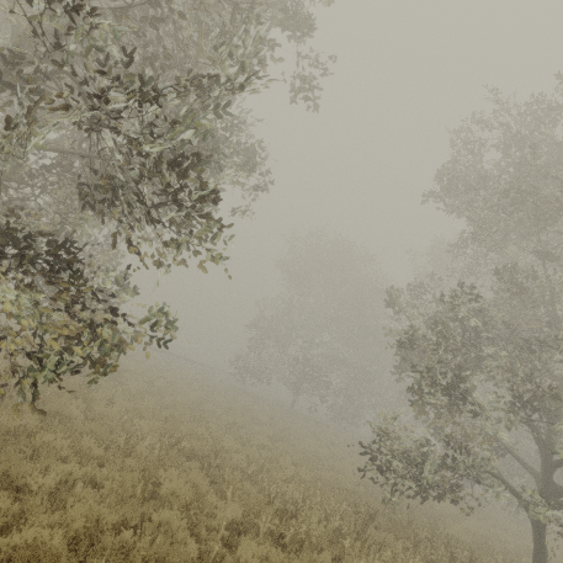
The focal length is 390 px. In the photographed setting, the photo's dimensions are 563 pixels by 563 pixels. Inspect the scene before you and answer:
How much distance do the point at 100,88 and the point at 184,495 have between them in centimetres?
674

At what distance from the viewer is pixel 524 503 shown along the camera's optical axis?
10.6 meters

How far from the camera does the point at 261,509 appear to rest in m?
8.22

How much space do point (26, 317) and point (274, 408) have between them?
29292 millimetres

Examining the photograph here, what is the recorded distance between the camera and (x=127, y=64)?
13.2 feet

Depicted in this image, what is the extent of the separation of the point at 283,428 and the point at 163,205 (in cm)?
1939

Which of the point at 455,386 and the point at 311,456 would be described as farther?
the point at 311,456

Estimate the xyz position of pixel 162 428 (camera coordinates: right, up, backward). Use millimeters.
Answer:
(-3402, -4063, -11126)

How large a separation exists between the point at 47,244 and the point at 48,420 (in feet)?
14.0

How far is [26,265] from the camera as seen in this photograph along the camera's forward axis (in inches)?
227

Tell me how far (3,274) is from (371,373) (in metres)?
32.1

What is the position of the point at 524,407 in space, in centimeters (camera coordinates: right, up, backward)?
(575, -296, -1035)

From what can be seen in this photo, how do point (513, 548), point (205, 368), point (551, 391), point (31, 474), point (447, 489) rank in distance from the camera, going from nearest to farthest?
point (31, 474), point (551, 391), point (447, 489), point (513, 548), point (205, 368)

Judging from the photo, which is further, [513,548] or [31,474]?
[513,548]

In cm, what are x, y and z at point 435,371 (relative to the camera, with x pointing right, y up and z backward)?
(411, -239, -1141)

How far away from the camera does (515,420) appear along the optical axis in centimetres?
1052

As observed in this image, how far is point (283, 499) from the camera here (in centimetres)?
944

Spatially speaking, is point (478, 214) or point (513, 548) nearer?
point (478, 214)

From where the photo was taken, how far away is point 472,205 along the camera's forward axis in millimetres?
13710

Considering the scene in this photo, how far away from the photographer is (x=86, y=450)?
24.8ft

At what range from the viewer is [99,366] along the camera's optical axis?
6.02 metres

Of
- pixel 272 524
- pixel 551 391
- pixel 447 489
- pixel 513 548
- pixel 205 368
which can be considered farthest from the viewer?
pixel 205 368

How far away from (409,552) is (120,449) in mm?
6331
